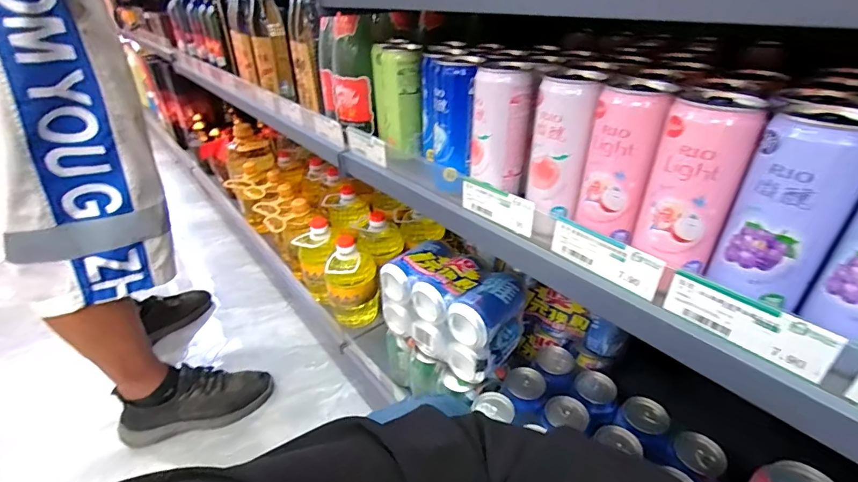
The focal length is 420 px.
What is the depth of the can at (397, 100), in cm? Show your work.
Opposite edges: (397, 43), (397, 157)
Actual size ≈ 15.5 cm
Size in pixels = 157 - 43 = 114 px
Depth = focal length * actual size / size in pixels = 420 * 15.5 / 114 = 57.1 cm
